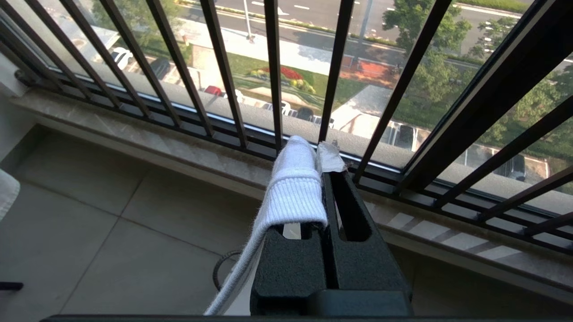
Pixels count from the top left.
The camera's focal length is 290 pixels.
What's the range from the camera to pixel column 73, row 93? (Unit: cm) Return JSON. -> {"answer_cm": 91}
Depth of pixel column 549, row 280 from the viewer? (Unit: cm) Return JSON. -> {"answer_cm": 74}
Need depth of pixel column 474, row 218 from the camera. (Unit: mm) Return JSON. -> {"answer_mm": 753}
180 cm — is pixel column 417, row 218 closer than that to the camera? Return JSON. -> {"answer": true}
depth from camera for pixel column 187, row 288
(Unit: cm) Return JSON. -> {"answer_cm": 95}
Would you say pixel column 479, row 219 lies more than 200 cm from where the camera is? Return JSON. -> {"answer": false}
